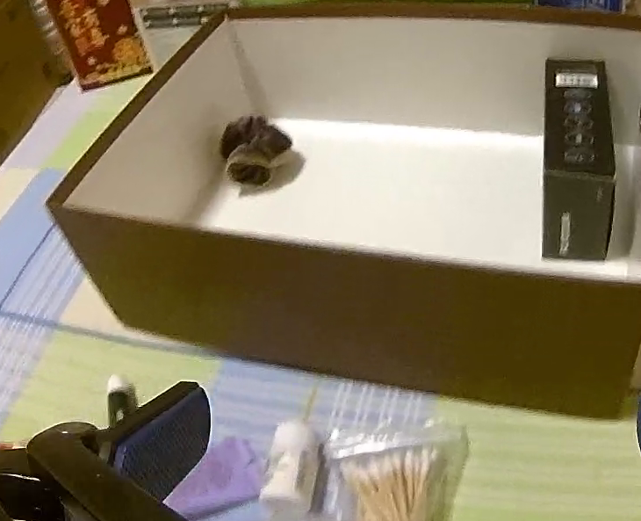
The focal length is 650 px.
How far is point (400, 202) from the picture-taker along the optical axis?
48.4 cm

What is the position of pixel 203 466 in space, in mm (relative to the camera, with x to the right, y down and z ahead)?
(-70, 118, 361)

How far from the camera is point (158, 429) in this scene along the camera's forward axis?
112mm

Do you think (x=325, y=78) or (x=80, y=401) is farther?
(x=325, y=78)

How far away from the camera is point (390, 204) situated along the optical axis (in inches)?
19.08

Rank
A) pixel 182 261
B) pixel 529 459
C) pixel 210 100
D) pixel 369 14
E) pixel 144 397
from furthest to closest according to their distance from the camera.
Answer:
1. pixel 210 100
2. pixel 369 14
3. pixel 144 397
4. pixel 182 261
5. pixel 529 459

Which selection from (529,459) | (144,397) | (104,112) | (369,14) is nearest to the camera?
(529,459)

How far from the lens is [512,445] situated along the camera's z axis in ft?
1.112

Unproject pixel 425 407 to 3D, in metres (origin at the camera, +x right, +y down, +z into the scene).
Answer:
(0.059, 0.085, 0.371)

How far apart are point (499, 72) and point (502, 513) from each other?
0.317 meters

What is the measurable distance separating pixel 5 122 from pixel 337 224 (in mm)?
1107

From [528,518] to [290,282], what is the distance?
0.173 m

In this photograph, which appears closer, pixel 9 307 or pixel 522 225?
pixel 522 225

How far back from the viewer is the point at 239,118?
571mm

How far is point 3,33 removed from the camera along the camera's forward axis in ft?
4.154

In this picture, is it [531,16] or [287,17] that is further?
[287,17]

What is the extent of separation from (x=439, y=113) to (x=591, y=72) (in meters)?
0.138

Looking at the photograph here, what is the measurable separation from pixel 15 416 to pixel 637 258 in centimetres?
42.4

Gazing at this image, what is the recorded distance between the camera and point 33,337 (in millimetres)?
476

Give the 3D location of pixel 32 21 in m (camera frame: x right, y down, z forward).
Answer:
(-0.700, -0.545, 1.375)

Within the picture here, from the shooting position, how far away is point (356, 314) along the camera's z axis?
334mm

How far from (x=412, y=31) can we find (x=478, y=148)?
108mm

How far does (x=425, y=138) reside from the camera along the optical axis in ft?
1.728
